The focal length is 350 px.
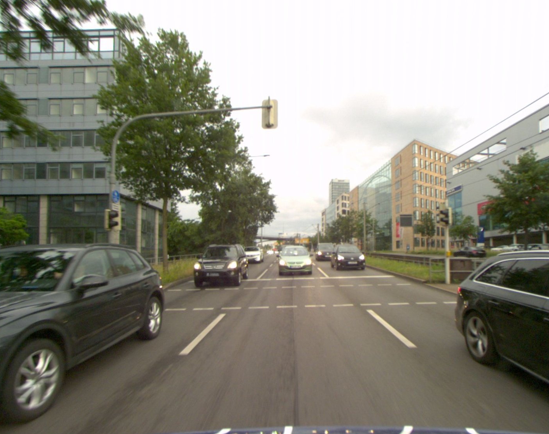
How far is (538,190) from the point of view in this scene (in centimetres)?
3488

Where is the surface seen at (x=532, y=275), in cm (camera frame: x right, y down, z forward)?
(266, 60, 348)

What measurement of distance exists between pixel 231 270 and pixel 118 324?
28.3 ft

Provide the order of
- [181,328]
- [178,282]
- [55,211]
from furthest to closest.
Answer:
[55,211] → [178,282] → [181,328]

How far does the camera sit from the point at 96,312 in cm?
428

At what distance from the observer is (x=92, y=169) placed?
41.1m

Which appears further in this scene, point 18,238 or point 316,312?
point 18,238

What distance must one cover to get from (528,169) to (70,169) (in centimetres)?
4938

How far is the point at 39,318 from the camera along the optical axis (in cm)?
351

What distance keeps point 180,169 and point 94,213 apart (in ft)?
81.4

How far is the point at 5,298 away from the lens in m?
4.83

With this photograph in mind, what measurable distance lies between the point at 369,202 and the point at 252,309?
4185 centimetres

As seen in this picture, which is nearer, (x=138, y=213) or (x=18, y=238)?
(x=18, y=238)

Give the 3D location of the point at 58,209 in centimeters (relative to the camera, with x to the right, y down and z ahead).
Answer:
(-2415, -61, 4110)

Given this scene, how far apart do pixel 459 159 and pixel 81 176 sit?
6597 cm

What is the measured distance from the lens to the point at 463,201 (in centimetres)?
6766

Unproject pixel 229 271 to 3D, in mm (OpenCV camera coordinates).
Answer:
(-1677, 2094, 13273)

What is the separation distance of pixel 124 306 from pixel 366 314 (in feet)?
17.8

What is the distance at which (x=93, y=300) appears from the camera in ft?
13.5

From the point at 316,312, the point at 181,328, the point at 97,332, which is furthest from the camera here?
the point at 316,312

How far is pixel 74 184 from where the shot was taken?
37.7m

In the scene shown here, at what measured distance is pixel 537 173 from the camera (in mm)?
34293

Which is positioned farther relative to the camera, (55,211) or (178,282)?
(55,211)
